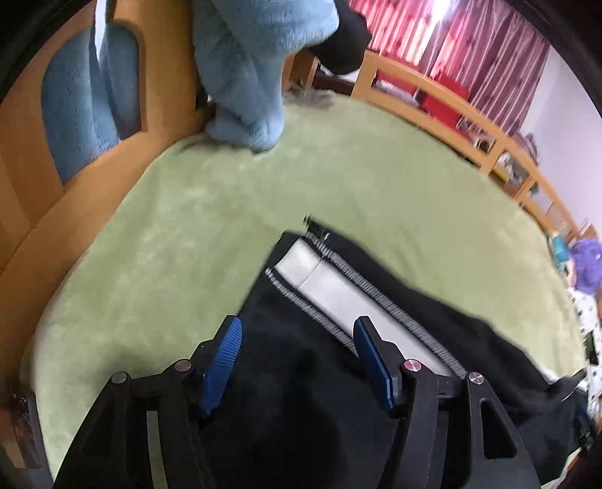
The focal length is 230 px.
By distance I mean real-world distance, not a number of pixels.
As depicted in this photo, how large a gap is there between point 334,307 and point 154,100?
33.9 centimetres

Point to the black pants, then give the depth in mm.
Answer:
(301,376), 160 mm

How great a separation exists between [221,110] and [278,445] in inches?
17.73

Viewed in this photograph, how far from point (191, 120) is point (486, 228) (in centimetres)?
69.7

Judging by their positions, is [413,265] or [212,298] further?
[413,265]

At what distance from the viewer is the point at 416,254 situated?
0.300 meters

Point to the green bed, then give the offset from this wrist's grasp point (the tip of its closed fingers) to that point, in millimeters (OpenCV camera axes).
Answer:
(187, 245), offset (-109, -52, 84)

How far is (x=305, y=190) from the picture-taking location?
32.2 centimetres

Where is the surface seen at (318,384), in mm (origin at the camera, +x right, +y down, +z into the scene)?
(16, 92, 157)

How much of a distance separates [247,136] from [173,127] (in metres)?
0.126

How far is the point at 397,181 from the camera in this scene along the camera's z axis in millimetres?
427

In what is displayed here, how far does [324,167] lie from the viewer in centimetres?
37.9

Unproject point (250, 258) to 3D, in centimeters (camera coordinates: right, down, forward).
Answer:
(-4.6, -0.3, 22.7)

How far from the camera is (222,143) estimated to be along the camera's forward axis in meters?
0.341

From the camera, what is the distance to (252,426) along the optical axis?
13.0 cm

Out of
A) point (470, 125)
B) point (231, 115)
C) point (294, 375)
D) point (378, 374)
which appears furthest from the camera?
point (470, 125)

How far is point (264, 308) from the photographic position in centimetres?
18.8

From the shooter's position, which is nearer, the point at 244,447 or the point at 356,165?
the point at 244,447

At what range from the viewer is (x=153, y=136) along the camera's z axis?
0.247m
